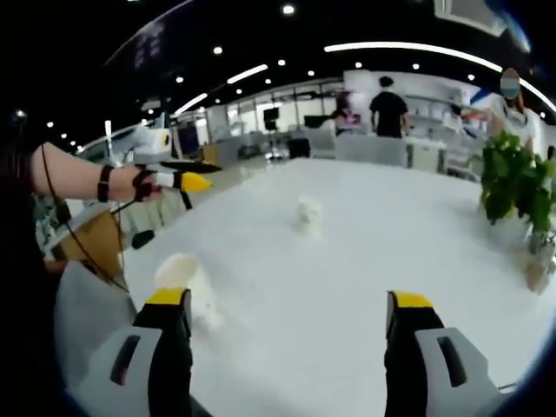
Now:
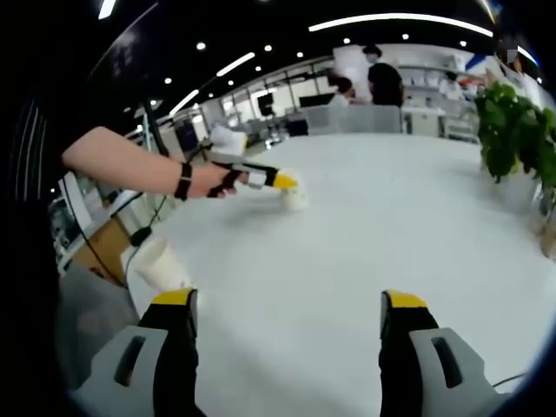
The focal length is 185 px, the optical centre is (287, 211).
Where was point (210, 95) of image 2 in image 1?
[217, 100]
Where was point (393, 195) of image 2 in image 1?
[397, 231]
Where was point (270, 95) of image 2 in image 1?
[276, 109]
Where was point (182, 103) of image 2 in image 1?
[188, 105]
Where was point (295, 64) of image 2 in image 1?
[305, 82]
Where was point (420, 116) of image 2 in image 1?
[421, 148]
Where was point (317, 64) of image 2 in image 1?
[326, 85]
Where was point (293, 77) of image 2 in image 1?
[300, 94]
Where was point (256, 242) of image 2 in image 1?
[272, 264]
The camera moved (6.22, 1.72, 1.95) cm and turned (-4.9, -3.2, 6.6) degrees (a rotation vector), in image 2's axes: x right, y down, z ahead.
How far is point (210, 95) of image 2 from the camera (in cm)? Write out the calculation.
Match in image 1: (217, 100)
Lens distortion: too large to triangulate
Depth ≈ 505.6 cm
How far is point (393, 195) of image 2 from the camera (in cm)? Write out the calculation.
Match in image 1: (397, 231)
Lens distortion: too large to triangulate
Depth ≈ 37.6 cm
